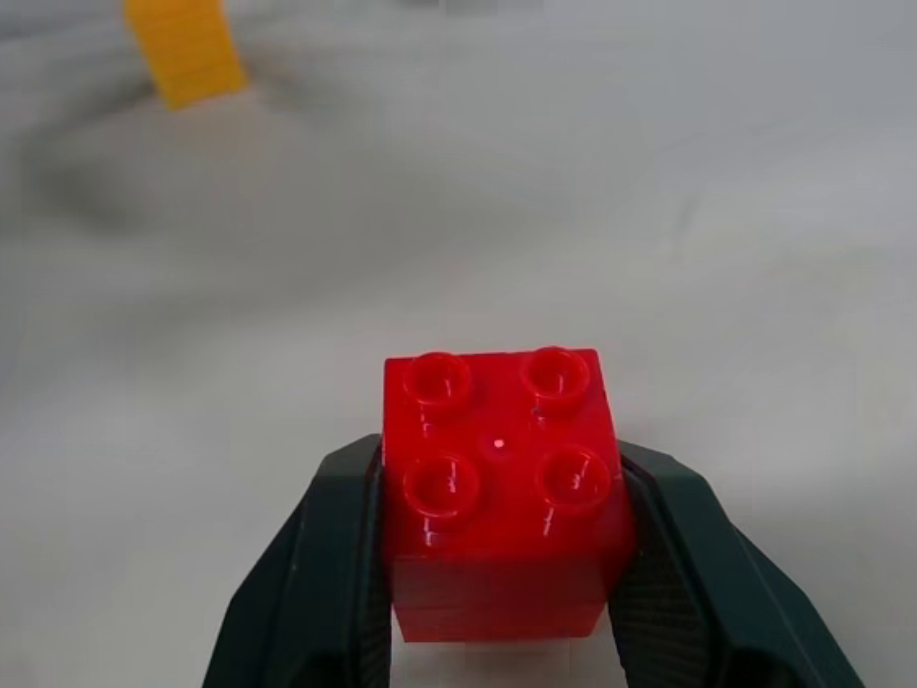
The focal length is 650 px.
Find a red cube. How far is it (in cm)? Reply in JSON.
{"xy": [498, 489], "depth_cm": 7.7}
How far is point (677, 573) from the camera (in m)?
0.064
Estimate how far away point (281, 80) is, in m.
0.228
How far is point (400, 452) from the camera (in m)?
0.081
